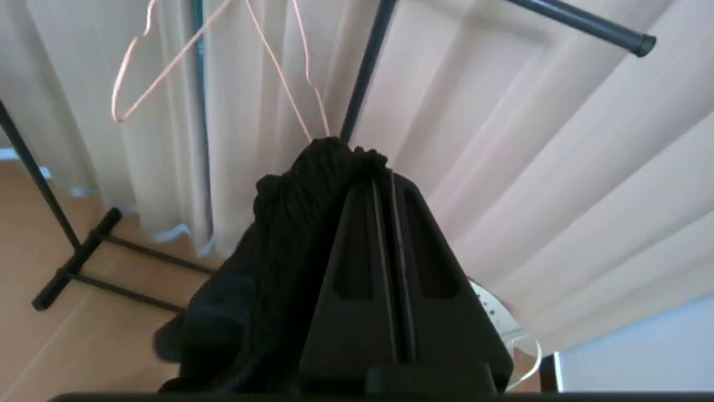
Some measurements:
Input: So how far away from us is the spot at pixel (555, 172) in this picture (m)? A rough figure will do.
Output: about 0.82 m
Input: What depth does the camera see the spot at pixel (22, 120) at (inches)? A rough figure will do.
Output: about 45 in
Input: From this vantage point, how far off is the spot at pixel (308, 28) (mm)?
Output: about 692 mm
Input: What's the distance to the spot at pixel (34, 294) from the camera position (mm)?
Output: about 1157 mm
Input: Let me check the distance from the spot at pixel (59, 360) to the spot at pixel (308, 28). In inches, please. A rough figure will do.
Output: about 47 in
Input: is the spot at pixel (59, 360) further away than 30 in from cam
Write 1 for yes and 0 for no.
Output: 1
